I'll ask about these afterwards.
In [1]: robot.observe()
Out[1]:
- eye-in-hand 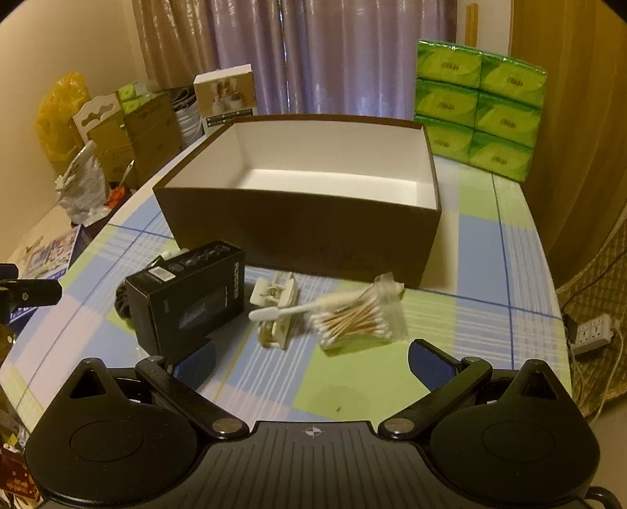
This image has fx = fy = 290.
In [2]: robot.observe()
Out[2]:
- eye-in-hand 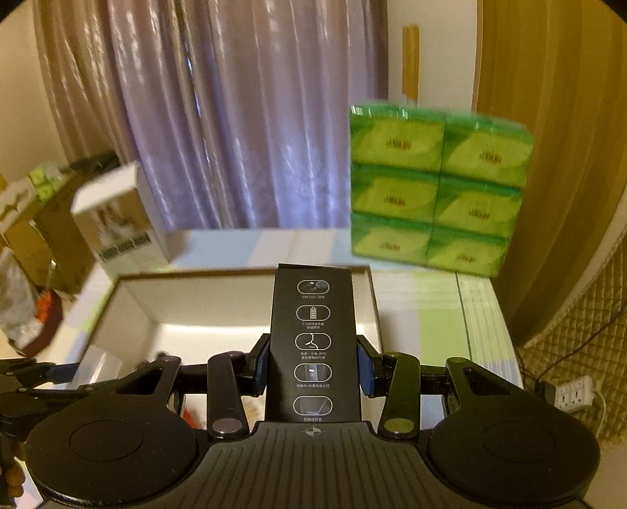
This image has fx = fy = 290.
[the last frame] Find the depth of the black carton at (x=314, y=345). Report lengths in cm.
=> about 11.8 cm
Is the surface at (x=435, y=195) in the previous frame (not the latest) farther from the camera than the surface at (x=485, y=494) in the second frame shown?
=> yes
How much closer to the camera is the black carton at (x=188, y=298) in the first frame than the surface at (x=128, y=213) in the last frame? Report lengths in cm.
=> 17.1 cm
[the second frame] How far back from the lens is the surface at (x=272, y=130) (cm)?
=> about 123.8 cm
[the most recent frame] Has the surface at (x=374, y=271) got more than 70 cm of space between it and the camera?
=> no
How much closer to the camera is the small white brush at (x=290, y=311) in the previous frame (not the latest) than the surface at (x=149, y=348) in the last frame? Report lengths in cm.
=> 10.8 cm
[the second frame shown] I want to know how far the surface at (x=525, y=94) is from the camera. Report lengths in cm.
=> about 32.1 cm
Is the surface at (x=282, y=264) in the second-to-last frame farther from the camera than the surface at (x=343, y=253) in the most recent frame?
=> no
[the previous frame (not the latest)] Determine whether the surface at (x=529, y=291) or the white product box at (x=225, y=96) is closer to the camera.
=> the surface at (x=529, y=291)
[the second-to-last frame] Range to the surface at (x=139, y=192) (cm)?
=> about 55.8 cm
